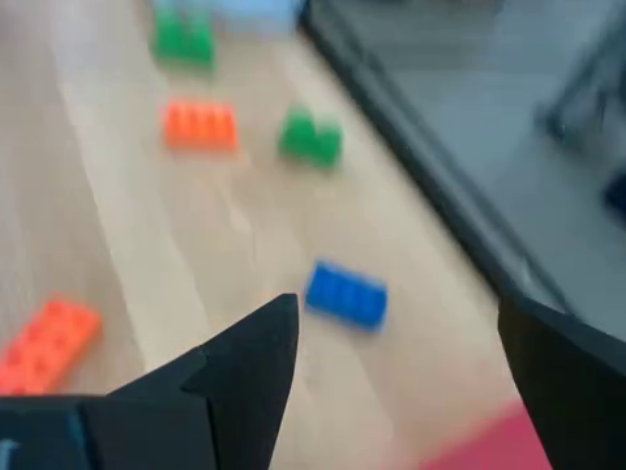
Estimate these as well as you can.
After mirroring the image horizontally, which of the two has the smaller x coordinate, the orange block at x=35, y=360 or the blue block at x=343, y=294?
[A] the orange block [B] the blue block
B
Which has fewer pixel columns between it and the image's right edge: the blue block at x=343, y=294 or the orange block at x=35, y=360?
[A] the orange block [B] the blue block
B
